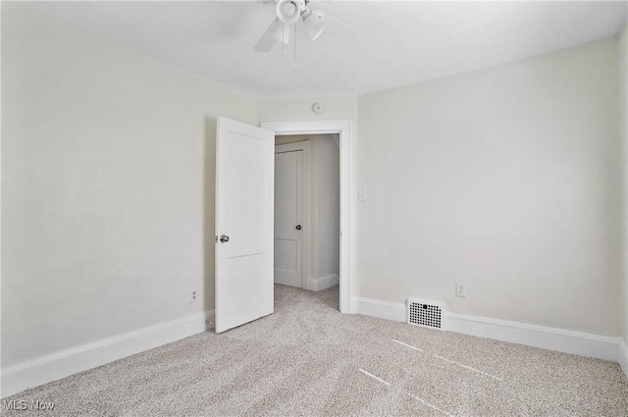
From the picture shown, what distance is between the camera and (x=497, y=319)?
278 cm

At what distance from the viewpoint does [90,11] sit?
2053 millimetres

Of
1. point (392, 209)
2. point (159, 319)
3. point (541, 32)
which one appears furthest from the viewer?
point (392, 209)

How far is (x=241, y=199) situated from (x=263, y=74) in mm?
1178

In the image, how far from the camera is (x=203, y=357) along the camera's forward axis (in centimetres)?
244

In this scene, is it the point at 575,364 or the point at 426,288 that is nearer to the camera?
the point at 575,364

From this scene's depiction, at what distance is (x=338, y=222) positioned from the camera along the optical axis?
498cm

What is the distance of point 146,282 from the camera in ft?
8.60

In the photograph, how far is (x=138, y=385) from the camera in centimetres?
205

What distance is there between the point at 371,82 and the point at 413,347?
241cm

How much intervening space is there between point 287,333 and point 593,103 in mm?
2981

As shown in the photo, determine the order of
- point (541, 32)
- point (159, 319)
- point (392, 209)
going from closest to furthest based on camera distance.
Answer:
point (541, 32) < point (159, 319) < point (392, 209)

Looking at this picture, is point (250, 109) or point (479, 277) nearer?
point (479, 277)

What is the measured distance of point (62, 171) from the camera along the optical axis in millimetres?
2160

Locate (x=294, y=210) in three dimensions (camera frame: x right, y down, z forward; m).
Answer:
(-0.28, 0.03, 4.80)

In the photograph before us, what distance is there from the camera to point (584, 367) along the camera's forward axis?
2.24 metres

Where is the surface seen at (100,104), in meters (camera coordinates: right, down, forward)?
(-1.52, -0.74, 2.35)

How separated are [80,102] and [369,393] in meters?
2.65

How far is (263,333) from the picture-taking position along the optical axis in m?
2.94

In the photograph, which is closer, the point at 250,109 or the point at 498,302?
the point at 498,302

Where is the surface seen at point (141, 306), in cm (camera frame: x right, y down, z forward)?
(-135, 77, 259)

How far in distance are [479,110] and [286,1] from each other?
1952 millimetres

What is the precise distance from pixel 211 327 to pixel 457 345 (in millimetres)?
2164
